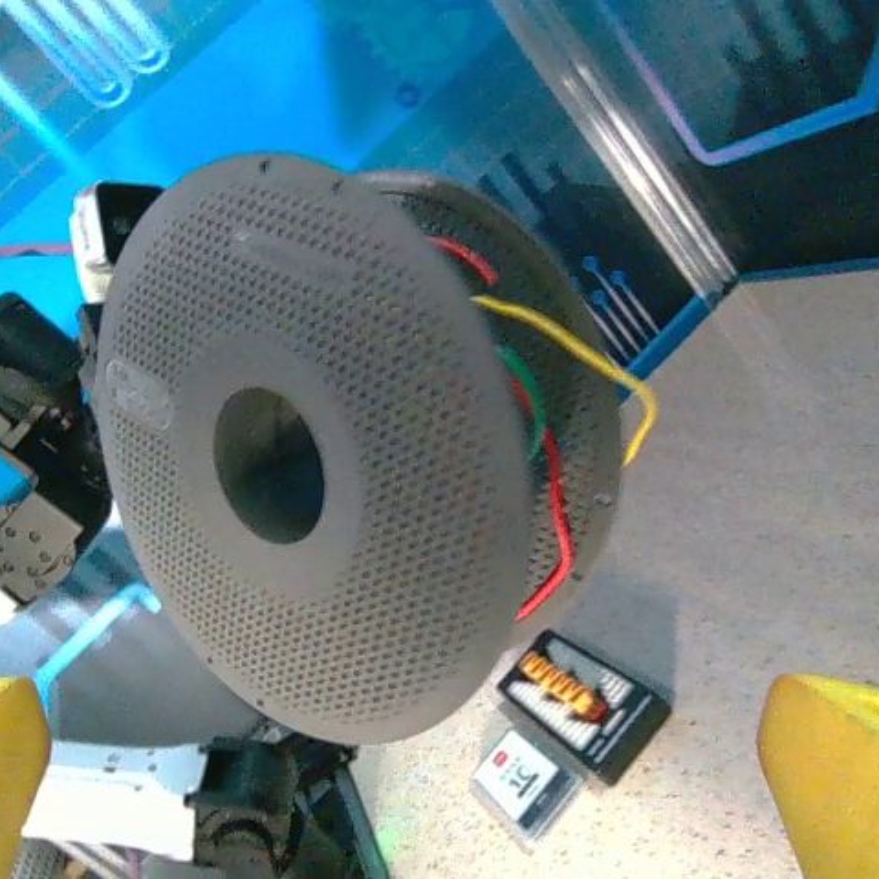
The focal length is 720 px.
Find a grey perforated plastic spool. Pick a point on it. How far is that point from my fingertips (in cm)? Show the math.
Where the fingertips would meet: at (401, 713), depth ≈ 9.3 cm
Grey perforated plastic spool: at (271, 275), depth ≈ 21.1 cm
Forward = object depth − fingertip depth = 21.1 − 9.3 = 11.8 cm
Right of the fingertips ≈ -3.6 cm
Down from the fingertips ≈ -8.5 cm
Distance = √(forward² + right² + down²) = √(11.8² + (-3.6)² + (-8.5)²) = 15.0 cm
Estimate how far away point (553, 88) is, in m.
0.851
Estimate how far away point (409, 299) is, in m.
0.184
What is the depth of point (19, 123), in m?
0.706
